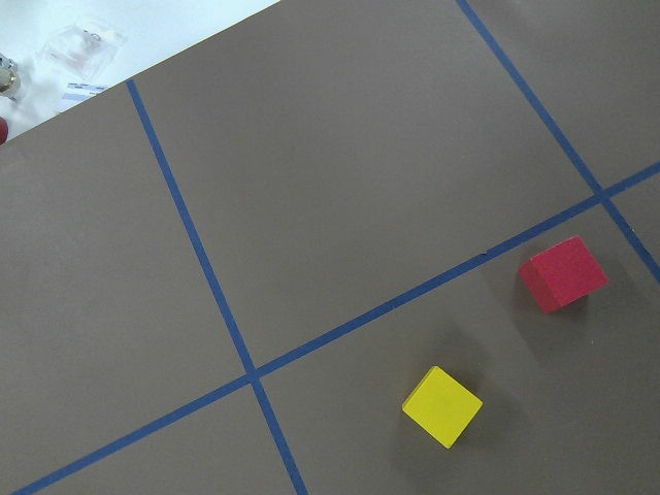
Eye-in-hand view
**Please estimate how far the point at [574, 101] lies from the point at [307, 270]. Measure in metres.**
approximately 0.342m

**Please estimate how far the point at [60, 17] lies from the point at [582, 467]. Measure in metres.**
approximately 0.939m

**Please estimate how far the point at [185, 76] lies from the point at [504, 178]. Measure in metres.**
approximately 0.397m

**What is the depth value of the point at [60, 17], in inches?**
approximately 30.2in

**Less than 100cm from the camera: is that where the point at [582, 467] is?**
yes

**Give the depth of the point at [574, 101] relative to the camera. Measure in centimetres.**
approximately 51.8cm

